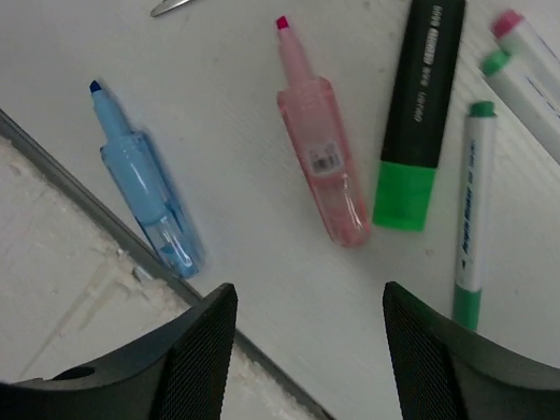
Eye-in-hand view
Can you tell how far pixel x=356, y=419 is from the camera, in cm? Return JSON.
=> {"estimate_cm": 25.1}
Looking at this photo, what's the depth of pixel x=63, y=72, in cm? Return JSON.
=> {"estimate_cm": 23.5}
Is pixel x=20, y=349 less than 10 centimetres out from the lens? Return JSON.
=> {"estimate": false}
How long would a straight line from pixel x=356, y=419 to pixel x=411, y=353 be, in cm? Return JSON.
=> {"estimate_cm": 17.8}
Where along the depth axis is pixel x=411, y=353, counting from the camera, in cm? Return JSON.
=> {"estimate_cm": 10.0}
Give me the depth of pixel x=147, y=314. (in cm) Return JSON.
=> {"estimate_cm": 25.7}
